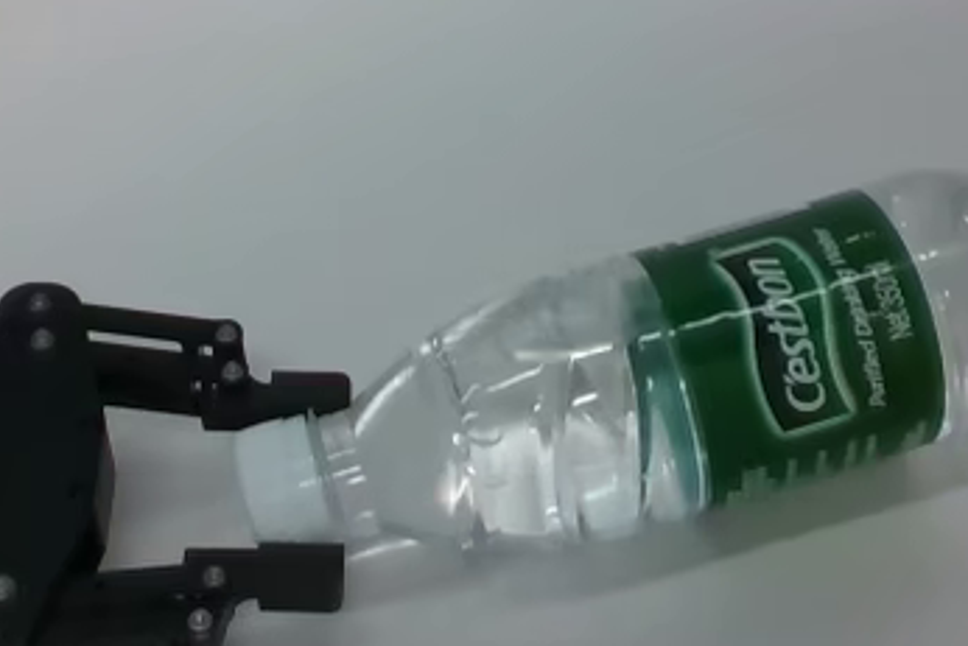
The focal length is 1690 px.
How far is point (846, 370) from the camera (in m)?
0.34
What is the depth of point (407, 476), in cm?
34.5
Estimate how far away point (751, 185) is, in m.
0.47
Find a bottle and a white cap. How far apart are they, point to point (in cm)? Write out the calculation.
Bottle: at (753, 359), depth ≈ 34.3 cm
White cap: at (283, 485), depth ≈ 35.1 cm
Gap in the image plane ≈ 10.0 cm
Depth gap = 35.1 − 34.3 = 0.8 cm
Total distance = √(gap in the image plane² + depth gap²) = √(10.0² + 0.8²) = 10.0 cm
